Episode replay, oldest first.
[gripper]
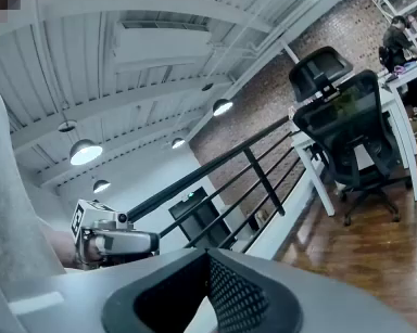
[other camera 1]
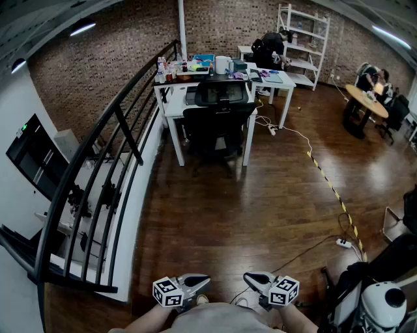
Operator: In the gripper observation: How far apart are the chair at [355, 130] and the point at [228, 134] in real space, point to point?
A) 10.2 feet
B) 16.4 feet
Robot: B
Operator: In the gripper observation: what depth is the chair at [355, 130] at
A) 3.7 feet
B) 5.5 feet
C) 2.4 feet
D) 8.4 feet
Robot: C
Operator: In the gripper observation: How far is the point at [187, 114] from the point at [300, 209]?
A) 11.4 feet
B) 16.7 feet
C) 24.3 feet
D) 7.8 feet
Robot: B
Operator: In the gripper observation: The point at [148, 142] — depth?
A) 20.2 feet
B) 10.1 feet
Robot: A
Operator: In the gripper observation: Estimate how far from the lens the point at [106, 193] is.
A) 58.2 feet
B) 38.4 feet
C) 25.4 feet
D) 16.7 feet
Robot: D
